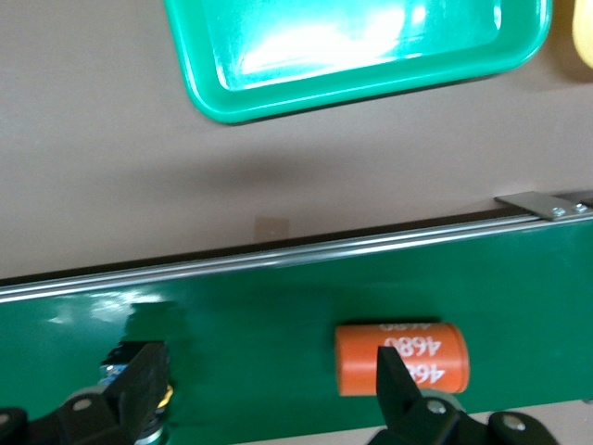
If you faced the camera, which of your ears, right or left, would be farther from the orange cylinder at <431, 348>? right
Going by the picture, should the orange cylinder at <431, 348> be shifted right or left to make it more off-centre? right
